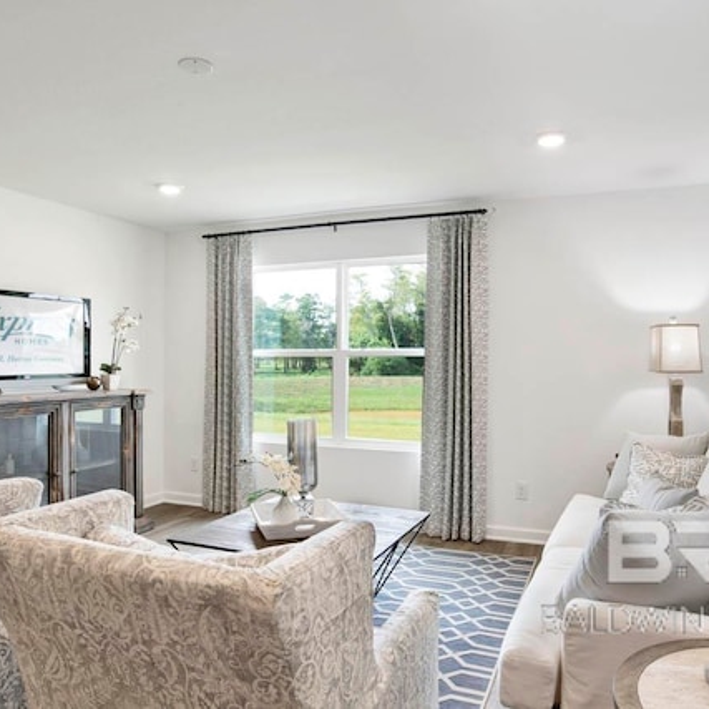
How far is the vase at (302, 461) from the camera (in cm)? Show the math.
Edges: (301, 417), (302, 496)
True size ≈ 40.3 cm
Size in the image = √((302 - 301)² + (496 - 417)²) = 79 px
Focal length ≈ 610 px
Depth = focal length × true size / size in the image = 610 × 40.3 / 79 = 311.2 cm
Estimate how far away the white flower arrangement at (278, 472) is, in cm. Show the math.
Edges: (248, 495), (299, 495)
True size ≈ 23.2 cm
Size in the image = 299 - 248 = 51 px
Depth = focal length × true size / size in the image = 610 × 23.2 / 51 = 277.5 cm
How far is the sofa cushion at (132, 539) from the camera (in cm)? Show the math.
Edges: (89, 532), (179, 552)
True size ≈ 21.9 cm
Size in the image = √((179 - 89)² + (552 - 532)²) = 92 px
Depth = focal length × true size / size in the image = 610 × 21.9 / 92 = 145.2 cm
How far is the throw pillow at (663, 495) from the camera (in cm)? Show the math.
Edges: (640, 485), (697, 497)
True size ≈ 24.4 cm
Size in the image = √((697 - 640)² + (497 - 485)²) = 58 px
Depth = focal length × true size / size in the image = 610 × 24.4 / 58 = 256.6 cm
